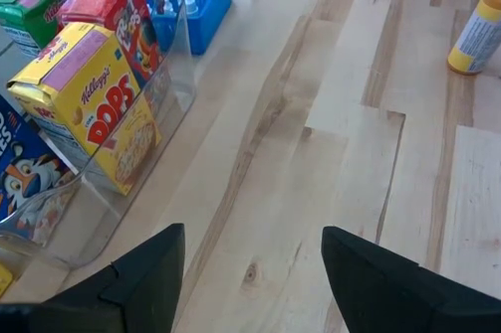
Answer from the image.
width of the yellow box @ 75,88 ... 8 centimeters.
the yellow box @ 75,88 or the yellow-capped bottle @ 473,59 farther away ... The yellow-capped bottle.
